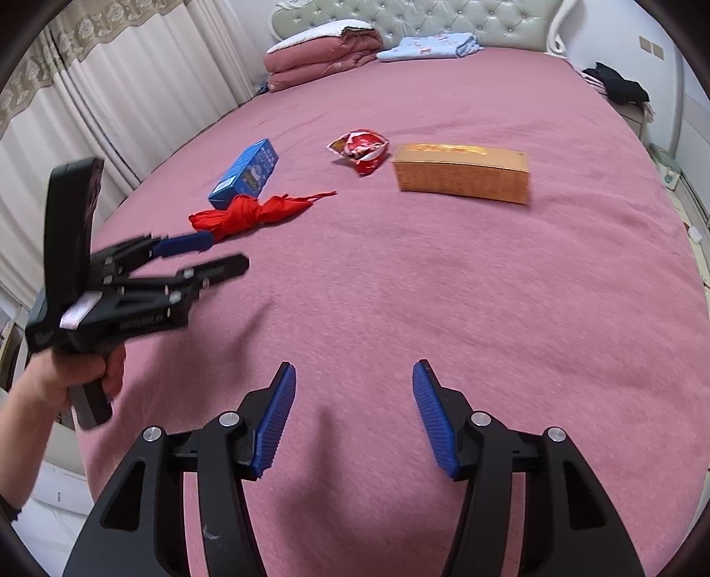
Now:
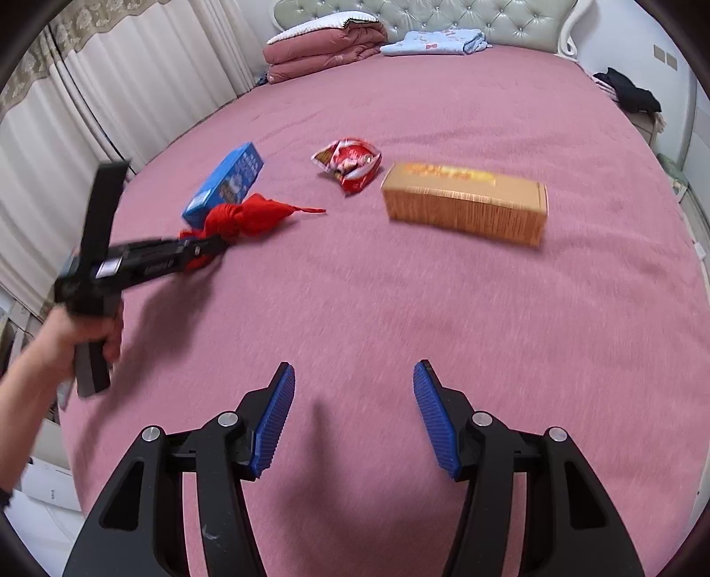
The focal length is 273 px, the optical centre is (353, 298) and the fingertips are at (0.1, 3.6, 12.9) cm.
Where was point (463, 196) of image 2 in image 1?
[459, 164]
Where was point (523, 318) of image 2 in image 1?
[518, 253]
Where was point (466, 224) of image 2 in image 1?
[464, 188]
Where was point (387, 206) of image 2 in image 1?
[397, 178]
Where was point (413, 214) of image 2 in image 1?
[420, 183]
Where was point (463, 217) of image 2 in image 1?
[461, 182]
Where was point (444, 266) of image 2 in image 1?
[448, 219]
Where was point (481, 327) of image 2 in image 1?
[482, 261]
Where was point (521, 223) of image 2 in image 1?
[509, 183]
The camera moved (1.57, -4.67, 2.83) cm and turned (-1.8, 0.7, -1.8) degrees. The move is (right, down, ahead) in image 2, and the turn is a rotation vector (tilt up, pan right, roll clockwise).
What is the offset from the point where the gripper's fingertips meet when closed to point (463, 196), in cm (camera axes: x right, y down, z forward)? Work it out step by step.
In image 1: (459, 164)
Lens distortion: too large to triangulate
Depth by eye ~ 16.8 cm
Right of the camera ~ 7.6 cm
Down from the camera ~ -7.0 cm
From the fingertips = (right, down, depth) - fingertips = (7.6, -7.0, 16.8) - (0.1, 3.6, 12.9) = (7.5, -10.6, 3.9) cm
Between the fingers? no
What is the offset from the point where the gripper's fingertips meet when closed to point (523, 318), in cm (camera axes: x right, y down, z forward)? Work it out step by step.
In image 1: (518, 253)
Lens distortion: too large to triangulate
Depth by eye ~ 14.5 cm
Right of the camera ~ 10.5 cm
Down from the camera ~ 1.2 cm
From the fingertips = (right, down, depth) - fingertips = (10.5, 1.2, 14.5) - (0.1, 3.6, 12.9) = (10.4, -2.4, 1.6) cm
Between the fingers? no
